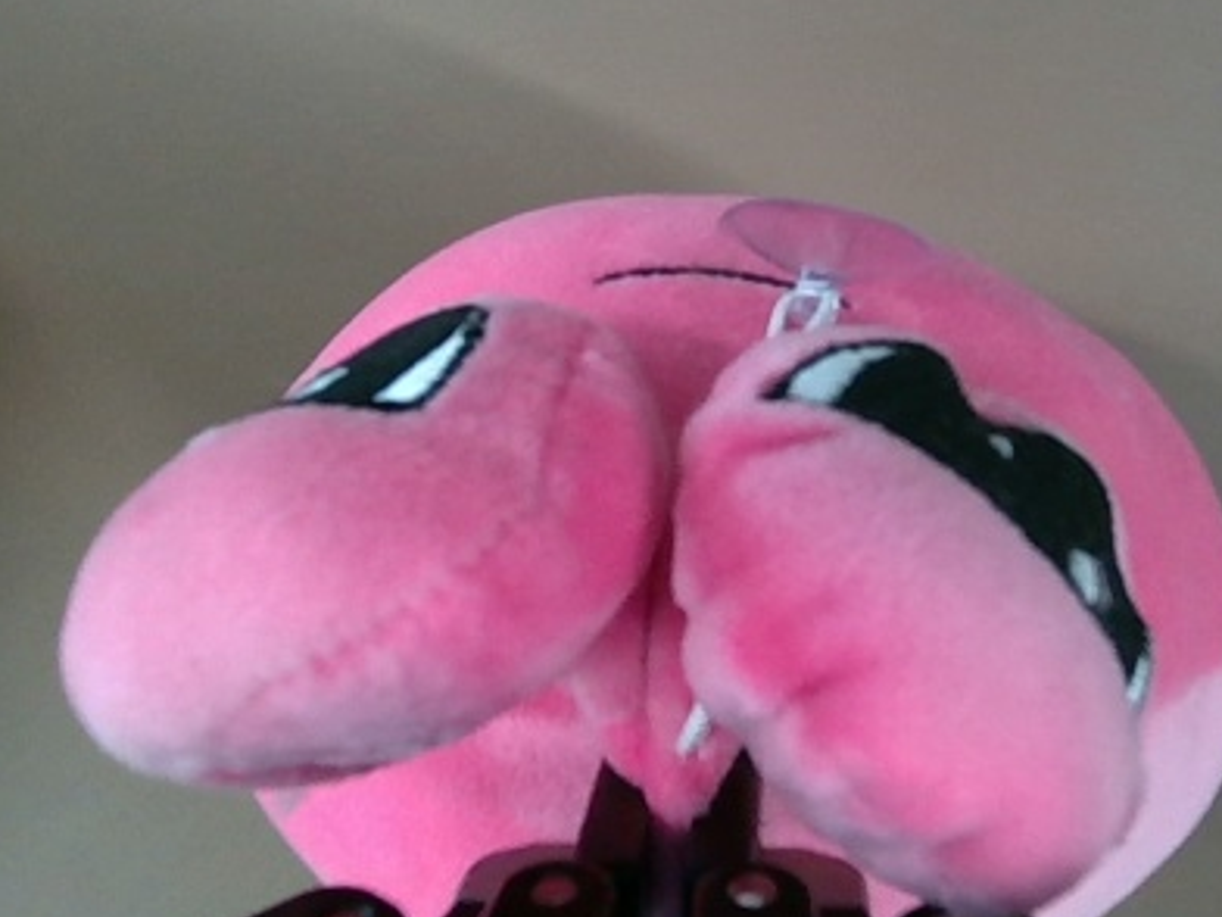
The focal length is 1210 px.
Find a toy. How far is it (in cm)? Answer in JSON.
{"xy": [671, 485], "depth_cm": 12.8}
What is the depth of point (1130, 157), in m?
0.337
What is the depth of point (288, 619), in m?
0.101
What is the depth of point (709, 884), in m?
0.119
